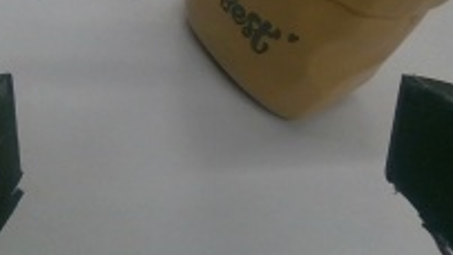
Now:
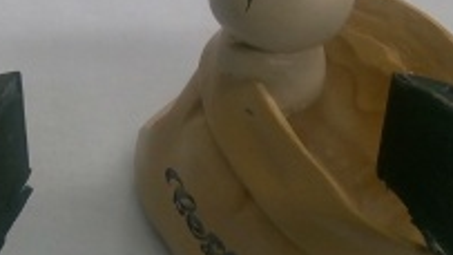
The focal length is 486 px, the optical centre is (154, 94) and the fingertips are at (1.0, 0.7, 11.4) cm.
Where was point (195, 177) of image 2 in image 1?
out of view
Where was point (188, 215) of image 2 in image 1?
[232, 8]
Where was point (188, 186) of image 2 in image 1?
out of view
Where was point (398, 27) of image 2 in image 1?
out of view
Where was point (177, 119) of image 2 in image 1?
out of view
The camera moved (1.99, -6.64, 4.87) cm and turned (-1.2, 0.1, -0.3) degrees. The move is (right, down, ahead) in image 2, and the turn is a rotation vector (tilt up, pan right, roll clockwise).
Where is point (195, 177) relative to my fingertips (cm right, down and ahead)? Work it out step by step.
Same point in image 1: out of view, so can't triangulate
Estimated depth: about 12.0 cm
Right of the camera = (x - centre x) * depth / focal length = (195 - 154) * 12.0 / 486 = 1.0 cm
Down from the camera = (y - centre y) * depth / focal length = (177 - 94) * 12.0 / 486 = 2.0 cm
From the fingertips = (right, down, depth) - fingertips = (1.0, 2.0, 12.0) - (1.0, 0.7, 11.4) = (0.0, 1.3, 0.6) cm
Between the fingers? maybe
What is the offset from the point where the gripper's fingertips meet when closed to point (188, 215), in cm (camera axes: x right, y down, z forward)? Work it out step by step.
Same point in image 1: (232, 8)
Lens distortion: small
With the camera's turn undone = (232, 8) rotated by (1.2, -0.1, 0.3) degrees = (232, -2)
Parallax in y = -2 - 215 = -217 px
Pixels from centre = -2 - 94 = -96 px
Depth = (focal length * move down - pixels from centre * move ahead) / parallax = (486 * (-6.64) - (-96) * 4.87) / (-217) = (-3227.04 - (-467.52)) / (-217) = -2759.52 / (-217) = 12.7 cm
Right of the camera = (x - centre x) * depth / focal length = (188 - 154) * 12.7 / 486 = 0.9 cm
Down from the camera = (y - centre y) * depth / focal length = (215 - 94) * 12.7 / 486 = 3.2 cm
From the fingertips = (right, down, depth) - fingertips = (0.9, 3.2, 12.7) - (1.0, 0.7, 11.4) = (-0.1, 2.5, 1.3) cm
Between the fingers? no
